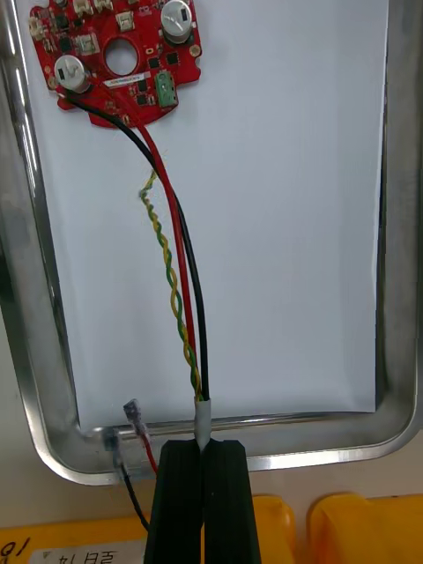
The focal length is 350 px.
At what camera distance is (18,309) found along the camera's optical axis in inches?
7.97

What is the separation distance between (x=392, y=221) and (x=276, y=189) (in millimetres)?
76

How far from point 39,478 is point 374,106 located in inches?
13.79

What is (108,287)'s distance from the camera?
230mm

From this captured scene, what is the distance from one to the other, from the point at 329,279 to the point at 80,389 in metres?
0.188

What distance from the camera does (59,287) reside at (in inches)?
9.01

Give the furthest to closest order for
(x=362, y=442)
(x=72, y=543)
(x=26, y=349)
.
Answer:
(x=72, y=543), (x=362, y=442), (x=26, y=349)

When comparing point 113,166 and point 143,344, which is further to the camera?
point 143,344

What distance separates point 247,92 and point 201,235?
0.089 meters

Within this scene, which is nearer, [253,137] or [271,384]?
[253,137]

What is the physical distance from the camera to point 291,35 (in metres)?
0.200

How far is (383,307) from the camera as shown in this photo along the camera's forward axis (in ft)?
0.764

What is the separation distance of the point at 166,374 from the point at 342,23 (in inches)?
9.63

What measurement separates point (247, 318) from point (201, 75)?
154 mm

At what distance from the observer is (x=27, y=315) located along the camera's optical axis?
209 mm

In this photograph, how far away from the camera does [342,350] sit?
242 millimetres

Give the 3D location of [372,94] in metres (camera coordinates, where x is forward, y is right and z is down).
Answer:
(0.207, 0.102, -0.113)

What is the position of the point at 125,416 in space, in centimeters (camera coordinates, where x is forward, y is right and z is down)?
(25.1, -5.7, 9.8)

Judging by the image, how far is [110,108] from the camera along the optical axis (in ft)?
0.668

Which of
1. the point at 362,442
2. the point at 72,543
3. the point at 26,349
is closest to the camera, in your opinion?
the point at 26,349

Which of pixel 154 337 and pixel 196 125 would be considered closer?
pixel 196 125

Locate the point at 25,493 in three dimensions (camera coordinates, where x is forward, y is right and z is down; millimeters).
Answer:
(267, -138, 165)

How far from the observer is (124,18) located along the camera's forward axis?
0.187 metres
